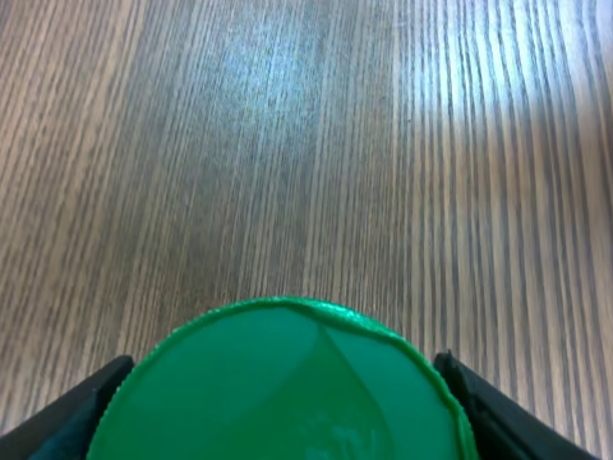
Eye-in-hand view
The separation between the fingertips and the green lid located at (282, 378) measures 1.1 inches.
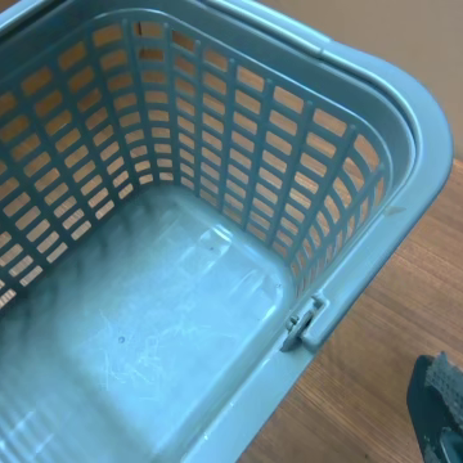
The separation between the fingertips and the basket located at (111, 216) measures 16.5 inches.
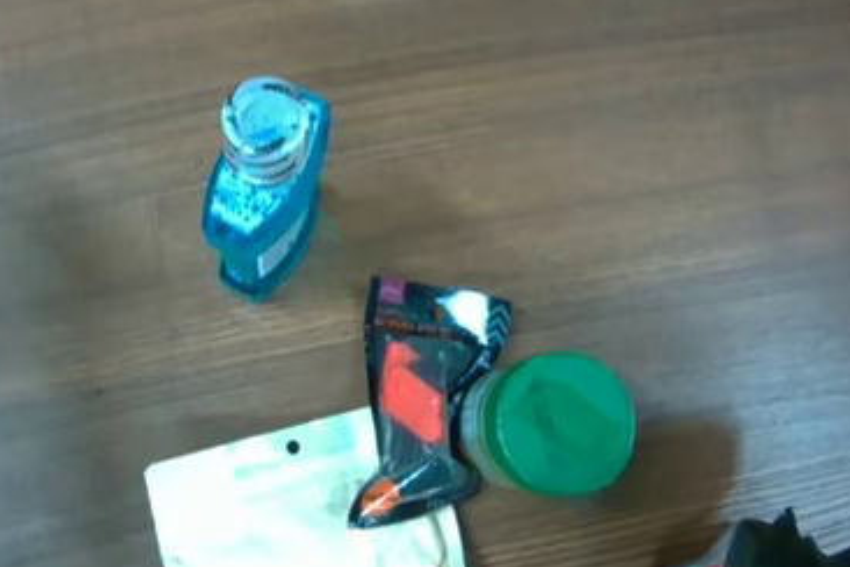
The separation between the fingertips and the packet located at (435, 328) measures 12.6 inches.
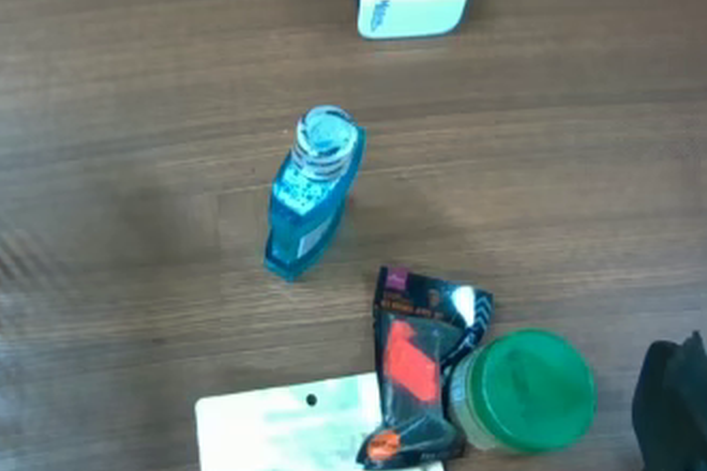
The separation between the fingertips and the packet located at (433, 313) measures 15.8 inches.
